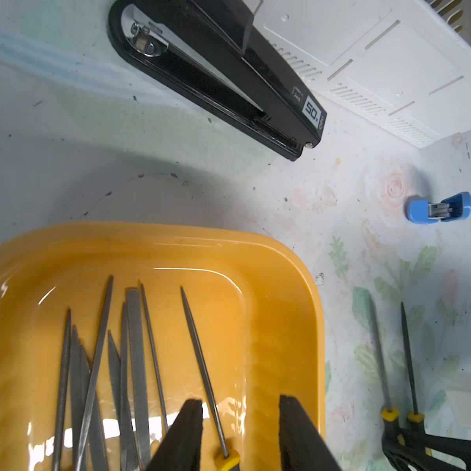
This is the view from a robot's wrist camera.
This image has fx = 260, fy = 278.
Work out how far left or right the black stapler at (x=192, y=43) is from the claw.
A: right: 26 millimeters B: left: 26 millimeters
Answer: B
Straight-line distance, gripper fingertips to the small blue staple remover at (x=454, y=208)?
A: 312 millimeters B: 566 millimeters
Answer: A
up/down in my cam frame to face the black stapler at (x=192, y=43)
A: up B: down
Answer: A
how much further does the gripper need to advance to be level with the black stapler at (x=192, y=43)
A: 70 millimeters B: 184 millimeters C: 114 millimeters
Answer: C
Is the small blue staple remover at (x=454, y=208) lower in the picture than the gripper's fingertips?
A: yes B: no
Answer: B
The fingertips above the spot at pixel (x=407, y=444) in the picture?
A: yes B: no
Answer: A
